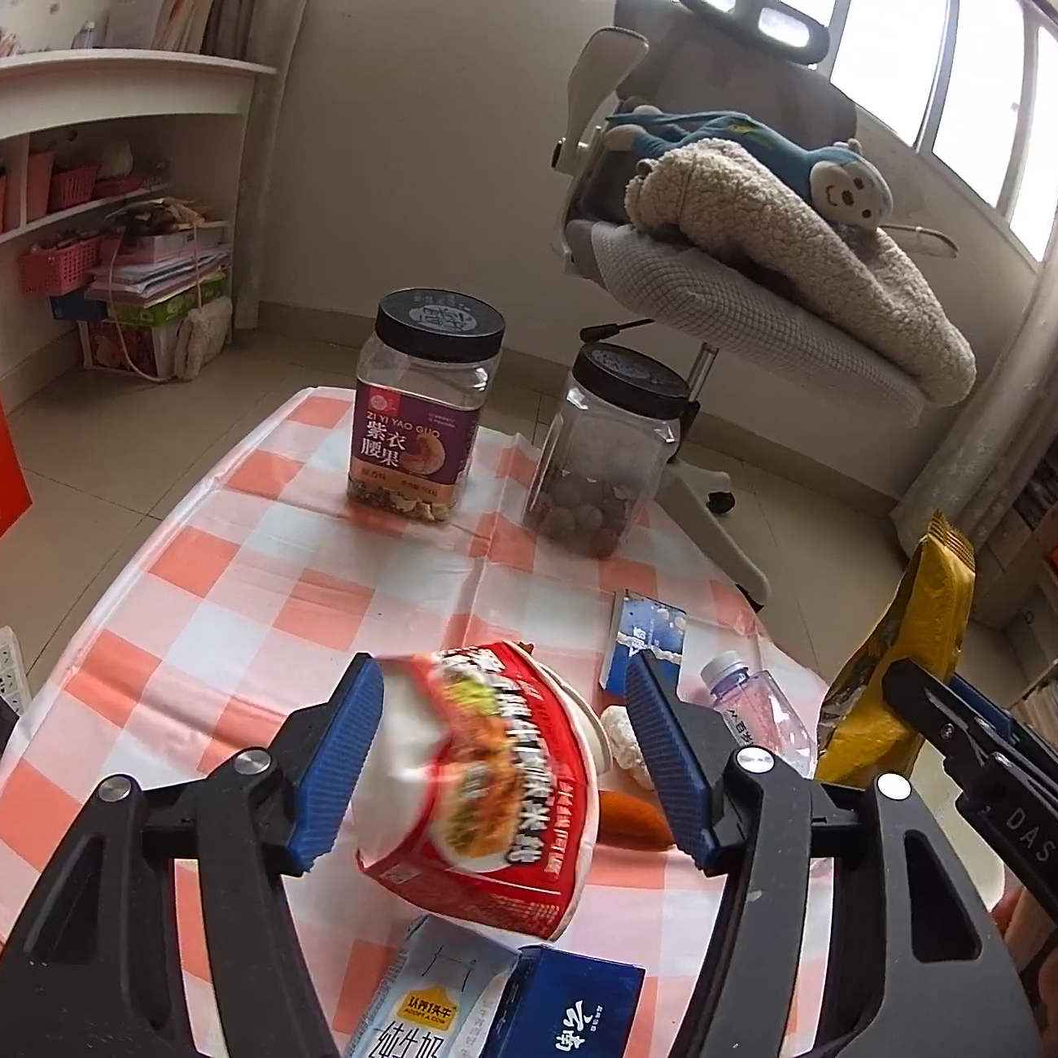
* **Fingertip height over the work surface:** 6.6 inches
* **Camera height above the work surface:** 11.0 inches
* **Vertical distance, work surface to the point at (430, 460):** 2.4 inches
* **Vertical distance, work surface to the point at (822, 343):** 8.8 inches
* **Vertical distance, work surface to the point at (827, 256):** 12.2 inches
